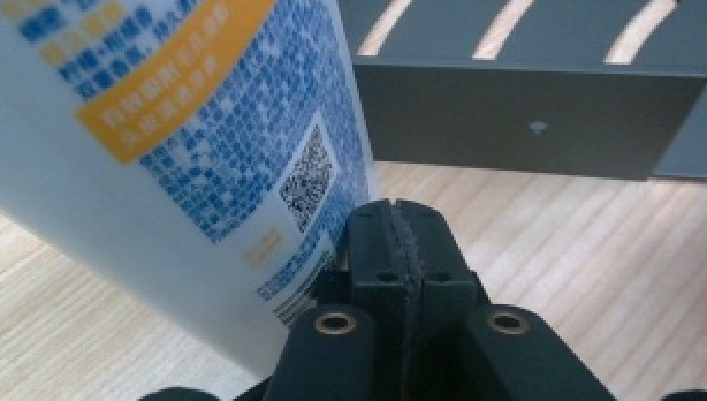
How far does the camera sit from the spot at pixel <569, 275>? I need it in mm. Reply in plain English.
The spot at pixel <569, 275> sits 132 millimetres from the camera.
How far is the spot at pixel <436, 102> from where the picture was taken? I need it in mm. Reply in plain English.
The camera is separated from the spot at pixel <436, 102> by 133 millimetres.
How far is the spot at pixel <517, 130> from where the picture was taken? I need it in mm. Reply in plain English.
The estimated depth of the spot at pixel <517, 130> from the camera is 136 millimetres.
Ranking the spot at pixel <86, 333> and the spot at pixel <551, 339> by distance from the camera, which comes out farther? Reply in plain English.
In terms of distance to the camera, between the spot at pixel <86, 333> and the spot at pixel <551, 339> the larger belongs to the spot at pixel <86, 333>.
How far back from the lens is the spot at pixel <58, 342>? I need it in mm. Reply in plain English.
Measured from the camera, the spot at pixel <58, 342> is 146 millimetres away.
